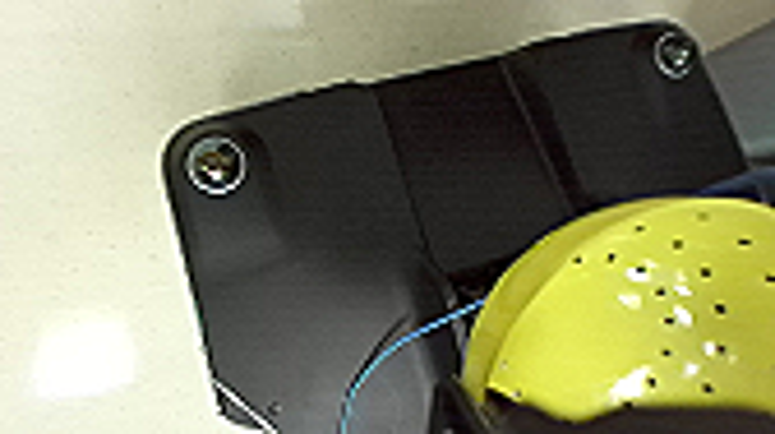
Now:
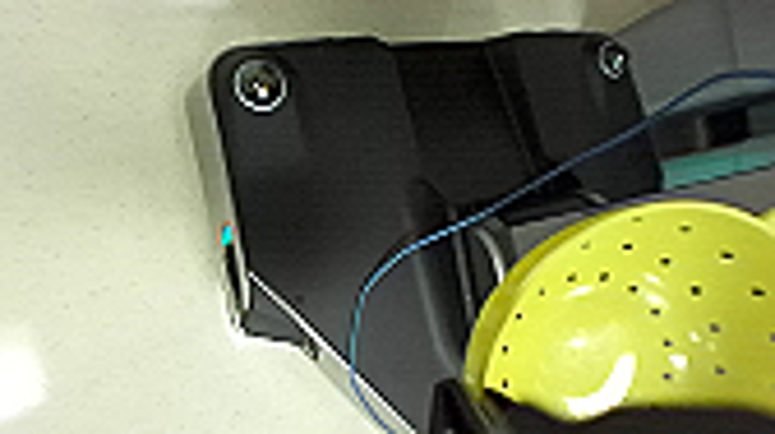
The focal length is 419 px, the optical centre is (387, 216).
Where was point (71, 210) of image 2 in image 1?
[93, 284]
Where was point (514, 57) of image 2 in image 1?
[537, 73]
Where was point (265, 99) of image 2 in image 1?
[219, 182]
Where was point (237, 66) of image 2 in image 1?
[191, 146]
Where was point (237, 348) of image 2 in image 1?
hidden
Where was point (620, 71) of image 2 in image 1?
[687, 67]
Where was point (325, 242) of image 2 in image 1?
[301, 338]
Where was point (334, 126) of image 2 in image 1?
[306, 197]
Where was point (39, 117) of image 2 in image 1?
[58, 196]
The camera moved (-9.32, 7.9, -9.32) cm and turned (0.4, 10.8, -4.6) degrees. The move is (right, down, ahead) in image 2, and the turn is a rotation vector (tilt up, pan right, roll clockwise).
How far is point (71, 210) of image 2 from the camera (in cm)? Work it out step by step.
Same point in image 1: (93, 284)
Lens distortion: small
Corrected for the turn = (93, 284) rotated by (-0.4, -10.8, 4.6) degrees = (-51, 268)
Disparity in x = -51 - 71 = -122 px
Pixels from centre = -51 - 387 = -438 px
Depth = (focal length · move right - pixels from centre · move ahead) / disparity = (419 · (-9.32) - (-438) · (-9.32)) / (-122) = (-3905.08 - 4082.16) / (-122) = -7987.24 / (-122) = 65.5 cm
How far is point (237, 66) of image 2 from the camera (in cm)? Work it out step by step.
Same point in image 1: (191, 146)
Lens distortion: small
Corrected for the turn = (191, 146) rotated by (-0.4, -10.8, 4.6) degrees = (92, 120)
Disparity in x = 92 - 237 = -145 px
Pixels from centre = 92 - 387 = -295 px
Depth = (focal length · move right - pixels from centre · move ahead) / disparity = (419 · (-9.32) - (-295) · (-9.32)) / (-145) = (-3905.08 - 2749.4) / (-145) = -6654.48 / (-145) = 45.9 cm
